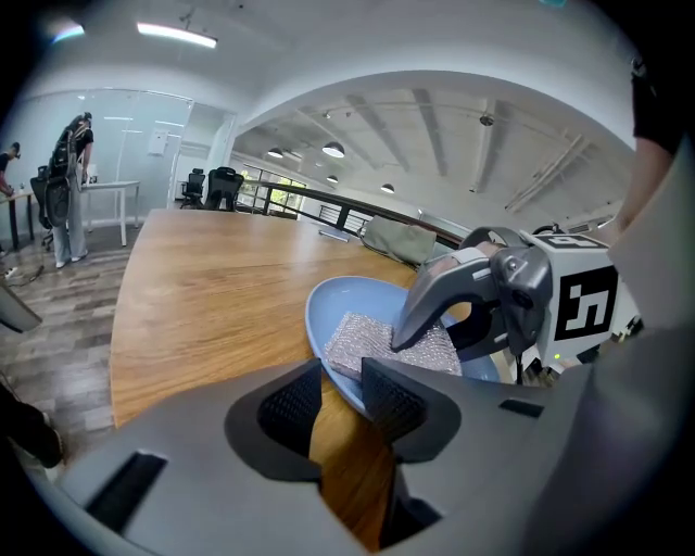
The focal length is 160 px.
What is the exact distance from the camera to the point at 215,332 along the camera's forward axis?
0.122 meters

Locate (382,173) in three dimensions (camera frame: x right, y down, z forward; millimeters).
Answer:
(1315, -3671, 5027)

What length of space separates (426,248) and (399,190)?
17.937ft

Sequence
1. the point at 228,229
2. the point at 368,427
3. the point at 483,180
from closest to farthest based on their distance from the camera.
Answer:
the point at 368,427 < the point at 228,229 < the point at 483,180

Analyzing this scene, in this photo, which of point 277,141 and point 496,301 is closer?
point 496,301

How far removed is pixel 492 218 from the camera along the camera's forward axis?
13.604ft

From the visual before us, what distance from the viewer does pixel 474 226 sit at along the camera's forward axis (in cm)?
446.1

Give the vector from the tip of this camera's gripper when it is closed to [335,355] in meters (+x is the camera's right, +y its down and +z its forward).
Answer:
(-0.016, 0.008, 0.012)

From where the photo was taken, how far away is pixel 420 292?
125 millimetres

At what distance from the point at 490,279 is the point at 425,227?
88.7 centimetres

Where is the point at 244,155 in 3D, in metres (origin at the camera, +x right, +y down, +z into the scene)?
(-3.179, -3.917, 3.986)

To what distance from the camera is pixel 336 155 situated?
10.272ft

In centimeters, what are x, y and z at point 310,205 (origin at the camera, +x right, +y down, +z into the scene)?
(-122.1, -256.0, 538.2)

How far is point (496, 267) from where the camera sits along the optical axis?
0.312ft

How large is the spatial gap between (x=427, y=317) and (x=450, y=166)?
568.2 cm

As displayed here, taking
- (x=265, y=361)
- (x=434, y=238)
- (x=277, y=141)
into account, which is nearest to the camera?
(x=265, y=361)

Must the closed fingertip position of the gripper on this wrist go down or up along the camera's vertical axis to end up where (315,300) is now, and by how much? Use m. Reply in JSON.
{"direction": "up", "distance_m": 0.029}

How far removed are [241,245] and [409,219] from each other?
0.897 metres

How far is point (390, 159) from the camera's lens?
4512 millimetres

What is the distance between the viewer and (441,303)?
117 millimetres

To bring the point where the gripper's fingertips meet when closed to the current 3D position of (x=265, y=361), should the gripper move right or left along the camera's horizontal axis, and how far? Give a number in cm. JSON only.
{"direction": "left", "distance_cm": 7.4}

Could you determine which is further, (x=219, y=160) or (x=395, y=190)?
(x=395, y=190)

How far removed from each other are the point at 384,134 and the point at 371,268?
4.906 metres

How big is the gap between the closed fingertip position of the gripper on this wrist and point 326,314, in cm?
8.3

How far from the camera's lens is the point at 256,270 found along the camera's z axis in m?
0.247

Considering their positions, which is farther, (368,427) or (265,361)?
(265,361)

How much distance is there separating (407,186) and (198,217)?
599.2cm
